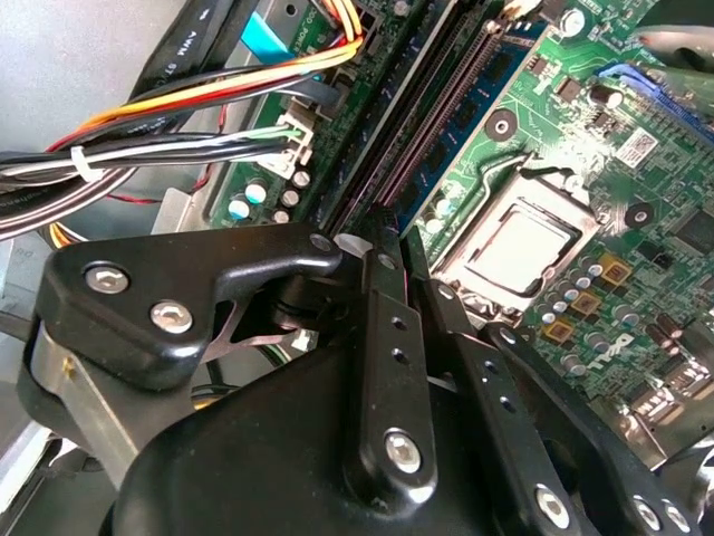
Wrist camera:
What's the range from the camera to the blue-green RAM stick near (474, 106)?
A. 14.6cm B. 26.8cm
A
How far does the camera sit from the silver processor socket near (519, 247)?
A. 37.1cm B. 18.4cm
B
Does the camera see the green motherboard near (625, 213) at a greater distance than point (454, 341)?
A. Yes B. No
A
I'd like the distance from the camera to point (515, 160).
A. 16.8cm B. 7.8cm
A
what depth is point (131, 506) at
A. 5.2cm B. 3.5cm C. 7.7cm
A
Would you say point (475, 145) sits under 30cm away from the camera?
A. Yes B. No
A
